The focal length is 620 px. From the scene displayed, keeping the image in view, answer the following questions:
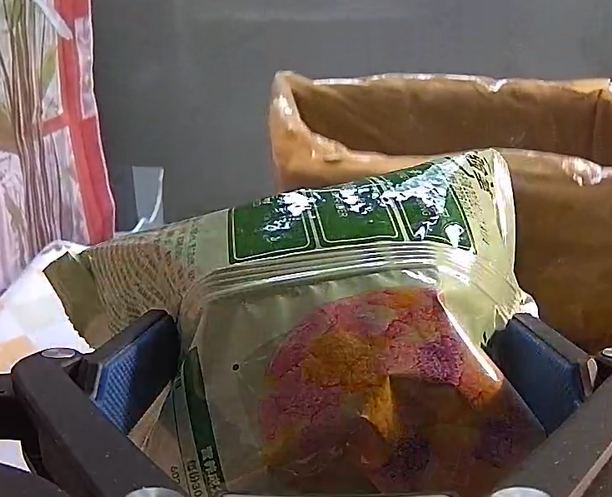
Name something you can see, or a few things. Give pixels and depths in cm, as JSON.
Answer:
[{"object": "fat green snack bag", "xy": [350, 324], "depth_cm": 11.7}]

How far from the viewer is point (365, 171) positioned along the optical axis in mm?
321

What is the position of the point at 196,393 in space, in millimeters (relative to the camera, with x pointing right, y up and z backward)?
(-22, -30, -125)

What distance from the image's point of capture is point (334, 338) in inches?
4.60

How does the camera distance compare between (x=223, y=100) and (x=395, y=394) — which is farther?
(x=223, y=100)

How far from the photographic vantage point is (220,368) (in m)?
0.123

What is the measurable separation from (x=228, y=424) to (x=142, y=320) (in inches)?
1.17

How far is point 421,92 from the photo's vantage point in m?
0.496

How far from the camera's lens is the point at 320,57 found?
1.506 metres

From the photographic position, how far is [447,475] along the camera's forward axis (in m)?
0.115

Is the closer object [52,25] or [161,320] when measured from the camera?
[161,320]

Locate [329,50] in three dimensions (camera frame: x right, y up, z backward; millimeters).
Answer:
(56, 493, -1501)

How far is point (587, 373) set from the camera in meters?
0.105

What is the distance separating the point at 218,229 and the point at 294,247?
2.0cm

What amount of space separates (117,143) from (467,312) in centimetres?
155.6

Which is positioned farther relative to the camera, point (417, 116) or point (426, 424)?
point (417, 116)

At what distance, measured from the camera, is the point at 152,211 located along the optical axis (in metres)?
1.195

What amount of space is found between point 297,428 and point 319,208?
0.161ft
